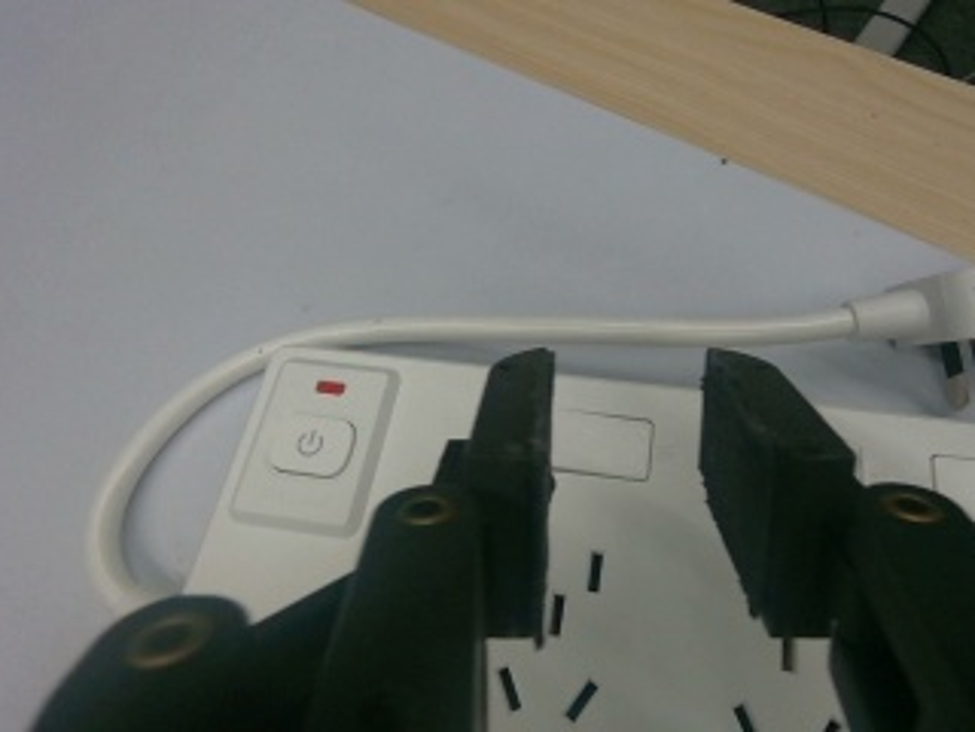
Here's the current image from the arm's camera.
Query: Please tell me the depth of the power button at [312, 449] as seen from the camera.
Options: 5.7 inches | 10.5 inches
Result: 5.7 inches
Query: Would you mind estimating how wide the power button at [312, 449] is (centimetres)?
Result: 1.7 centimetres.
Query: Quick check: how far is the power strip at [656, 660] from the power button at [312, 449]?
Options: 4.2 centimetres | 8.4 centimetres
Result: 8.4 centimetres
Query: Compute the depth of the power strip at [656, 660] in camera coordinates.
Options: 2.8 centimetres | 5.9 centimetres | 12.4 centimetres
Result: 12.4 centimetres
